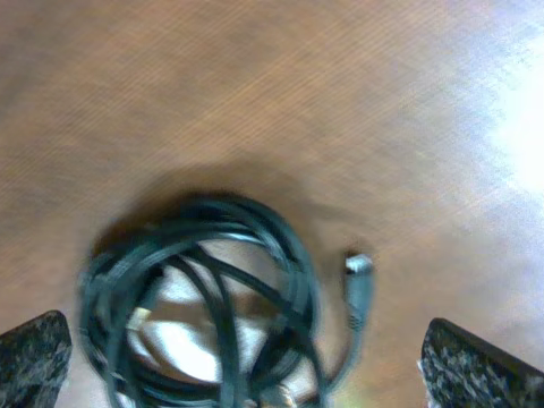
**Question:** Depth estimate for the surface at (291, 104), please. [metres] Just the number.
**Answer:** 0.162

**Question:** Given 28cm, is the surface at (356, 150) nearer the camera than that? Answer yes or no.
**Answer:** Yes.

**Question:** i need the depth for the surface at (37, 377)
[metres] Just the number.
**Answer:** 0.077

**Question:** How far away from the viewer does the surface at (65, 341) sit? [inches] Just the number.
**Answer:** 3.5

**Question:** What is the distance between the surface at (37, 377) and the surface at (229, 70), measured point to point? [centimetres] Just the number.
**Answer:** 12.8

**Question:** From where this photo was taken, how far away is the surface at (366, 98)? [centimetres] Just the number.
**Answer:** 16.1

